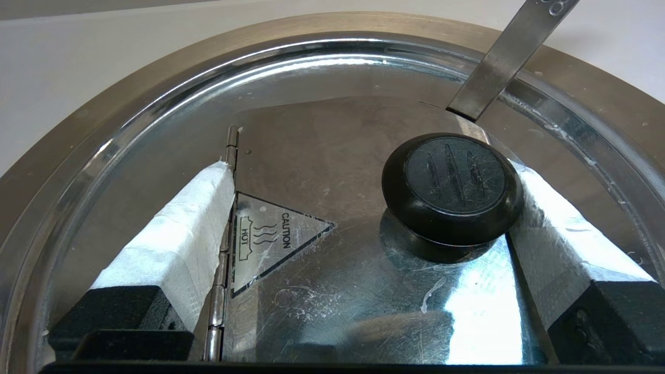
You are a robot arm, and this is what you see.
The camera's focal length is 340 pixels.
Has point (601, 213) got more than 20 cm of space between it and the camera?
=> no
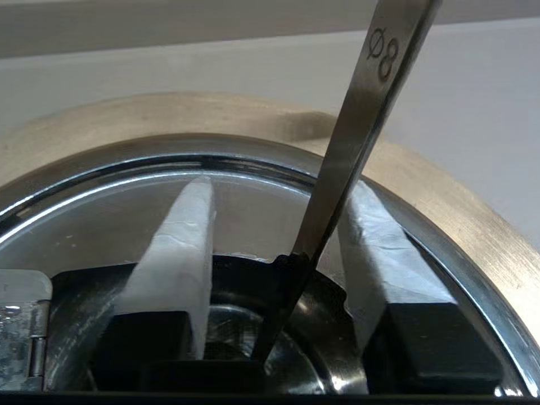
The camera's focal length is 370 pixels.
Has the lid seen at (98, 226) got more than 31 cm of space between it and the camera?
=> no
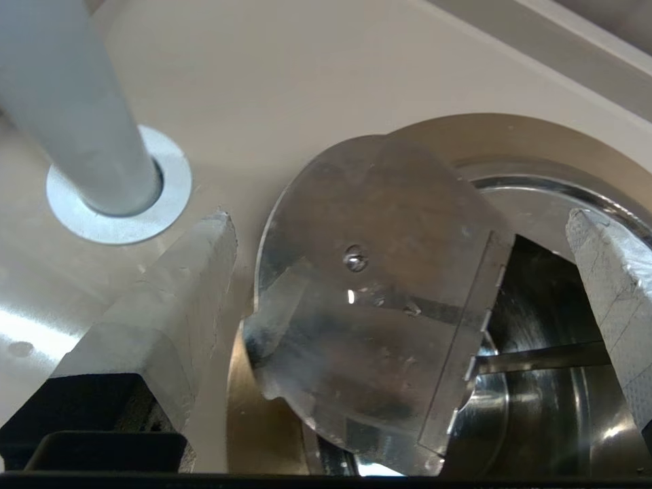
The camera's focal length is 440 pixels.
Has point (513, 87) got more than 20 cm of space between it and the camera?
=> yes
